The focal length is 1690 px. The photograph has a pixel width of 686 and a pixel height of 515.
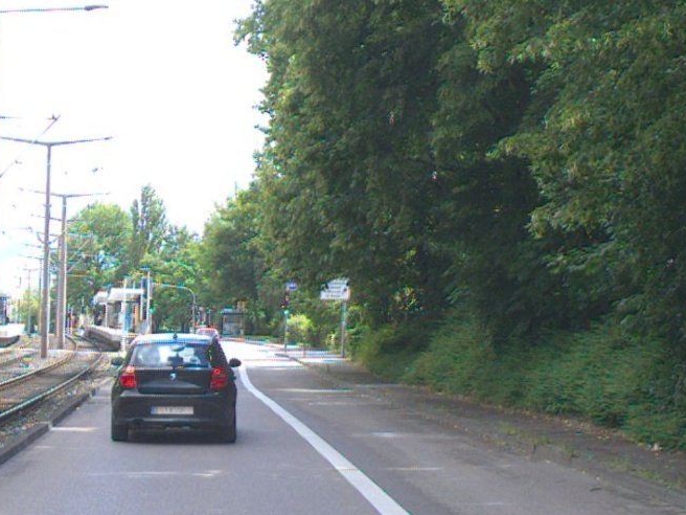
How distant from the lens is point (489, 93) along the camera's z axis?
3424 centimetres

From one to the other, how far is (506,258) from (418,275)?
24969mm

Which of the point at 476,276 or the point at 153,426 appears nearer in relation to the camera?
the point at 153,426

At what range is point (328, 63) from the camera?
100ft

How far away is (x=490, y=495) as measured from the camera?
627 inches

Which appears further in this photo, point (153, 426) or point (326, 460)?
point (153, 426)

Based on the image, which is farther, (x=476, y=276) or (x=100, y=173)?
(x=100, y=173)

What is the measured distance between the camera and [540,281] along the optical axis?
29947 millimetres

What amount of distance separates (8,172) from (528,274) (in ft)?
71.6

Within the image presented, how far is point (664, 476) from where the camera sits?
16.7 m

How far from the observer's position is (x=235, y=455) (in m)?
20.4

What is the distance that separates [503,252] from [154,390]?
1131 cm

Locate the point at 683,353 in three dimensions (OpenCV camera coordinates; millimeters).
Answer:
(4350, 1176, 21895)

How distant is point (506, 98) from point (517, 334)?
4.74 metres

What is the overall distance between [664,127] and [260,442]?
7.45m

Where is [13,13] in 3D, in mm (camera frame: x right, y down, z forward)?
(-9390, -6626, 47910)

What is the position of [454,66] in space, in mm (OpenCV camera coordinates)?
(1839, -3030, 28396)

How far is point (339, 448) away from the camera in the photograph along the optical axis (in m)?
22.0

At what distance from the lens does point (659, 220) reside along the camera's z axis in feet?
68.6

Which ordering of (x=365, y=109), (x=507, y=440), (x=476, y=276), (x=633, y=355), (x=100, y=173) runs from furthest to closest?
(x=100, y=173)
(x=476, y=276)
(x=365, y=109)
(x=633, y=355)
(x=507, y=440)

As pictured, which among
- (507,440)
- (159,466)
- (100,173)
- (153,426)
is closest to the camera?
(159,466)

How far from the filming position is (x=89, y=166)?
47.9 m

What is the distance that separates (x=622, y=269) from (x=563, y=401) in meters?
6.49
